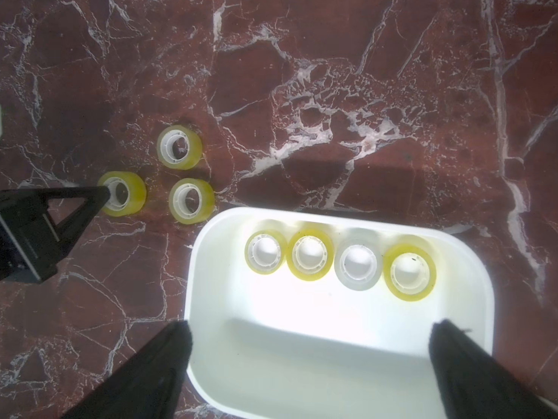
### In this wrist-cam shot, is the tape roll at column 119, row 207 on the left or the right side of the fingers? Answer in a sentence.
Pretty sure it's left.

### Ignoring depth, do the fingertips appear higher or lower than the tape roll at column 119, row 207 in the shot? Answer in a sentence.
The fingertips are lower in the shot.

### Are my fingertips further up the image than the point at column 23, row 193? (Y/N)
N.

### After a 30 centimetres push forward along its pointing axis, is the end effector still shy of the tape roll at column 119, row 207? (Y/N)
N

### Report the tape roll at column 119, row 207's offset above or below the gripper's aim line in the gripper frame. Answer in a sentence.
Move the gripper 5.8 centimetres down.

